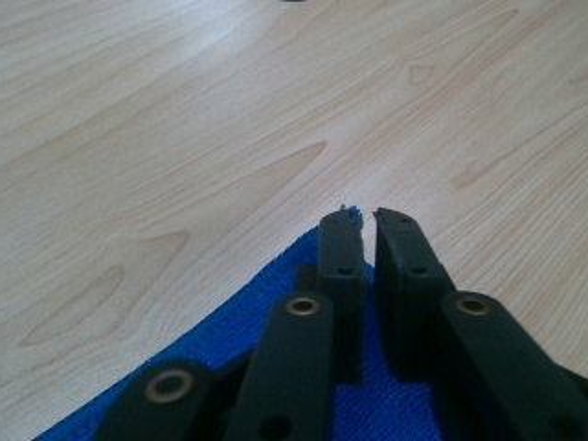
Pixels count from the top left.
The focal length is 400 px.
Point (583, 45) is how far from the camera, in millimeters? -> 239 millimeters
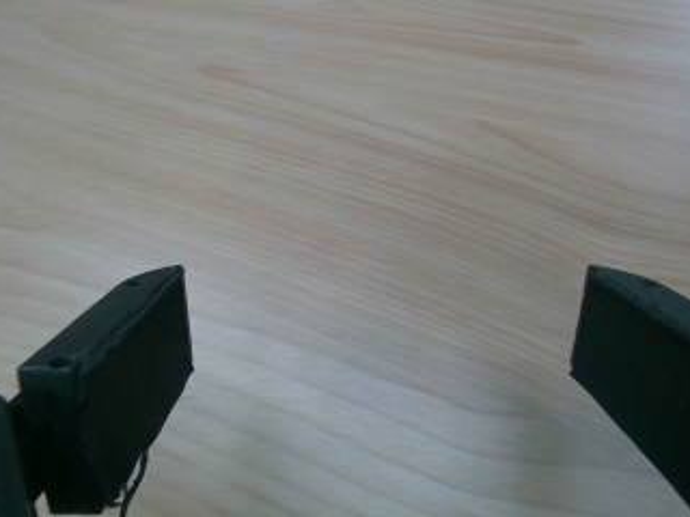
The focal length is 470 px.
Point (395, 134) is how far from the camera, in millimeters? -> 170 millimeters
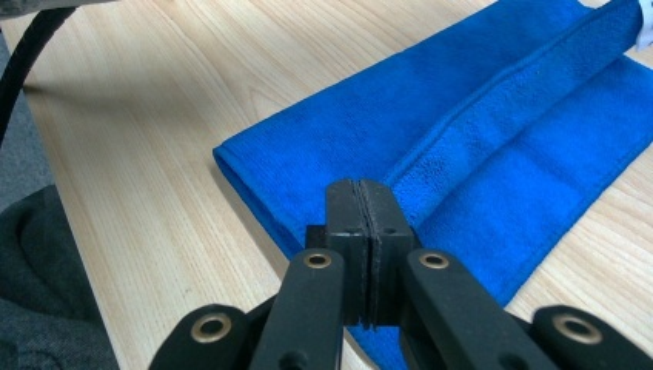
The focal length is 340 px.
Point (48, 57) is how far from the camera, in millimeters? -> 249 millimeters
